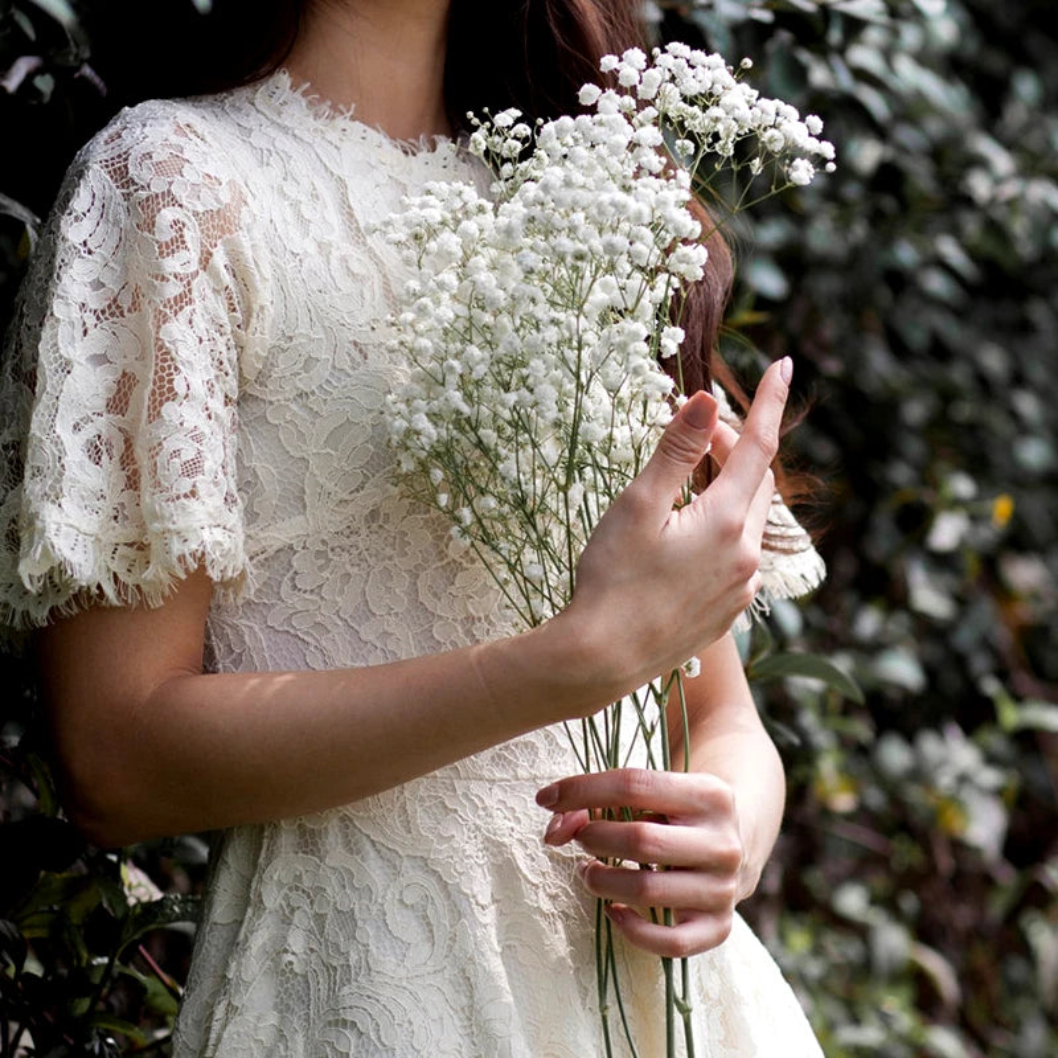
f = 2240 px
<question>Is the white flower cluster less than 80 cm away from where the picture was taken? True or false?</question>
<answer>False</answer>
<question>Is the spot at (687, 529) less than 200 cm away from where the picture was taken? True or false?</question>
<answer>True</answer>
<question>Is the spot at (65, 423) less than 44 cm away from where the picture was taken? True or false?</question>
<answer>False</answer>
